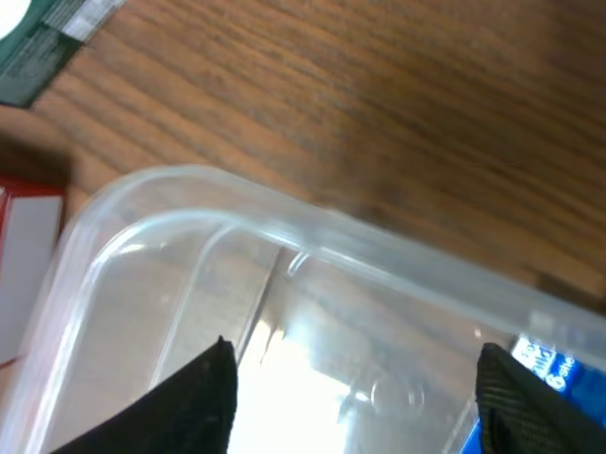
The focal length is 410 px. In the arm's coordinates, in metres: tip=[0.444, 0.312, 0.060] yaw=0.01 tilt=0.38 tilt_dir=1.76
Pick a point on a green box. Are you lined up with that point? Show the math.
Green box: pixel (22, 37)
Where the gripper would land: (368, 305)
Gap right in the image ≈ -0.114 m
Gap up in the image ≈ 0.095 m
Image right, in the arm's axes = (cos(yaw), sin(yaw)) = (cos(0.01), sin(0.01)) = (1.000, 0.010)
Image up, in the arm's axes = (-sin(yaw), cos(yaw)) = (-0.010, 1.000)
Move = gap right * image right + gap up * image up = -0.114 * (1.000, 0.010) + 0.095 * (-0.010, 1.000) = (-0.115, 0.094) m
New position = tip + move = (0.444, 0.312) + (-0.115, 0.094) = (0.329, 0.406) m
Distance to move = sqrt((-0.115)^2 + 0.094^2) = 0.149 m
Lined up (within 0.02 m)? 0.149 >= 0.02, so no
